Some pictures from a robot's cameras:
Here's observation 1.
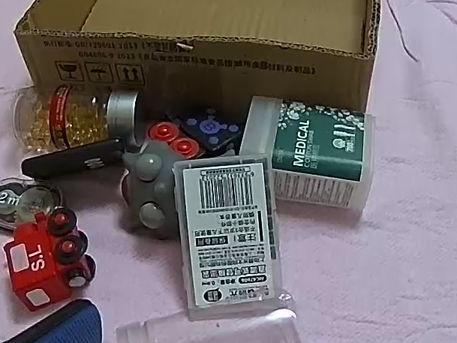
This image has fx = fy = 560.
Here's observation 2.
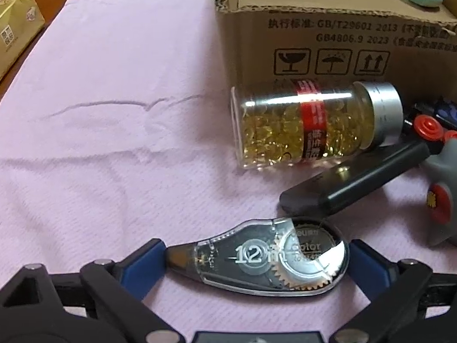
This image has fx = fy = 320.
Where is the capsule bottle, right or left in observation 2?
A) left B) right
B)
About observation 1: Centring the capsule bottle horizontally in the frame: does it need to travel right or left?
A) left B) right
B)
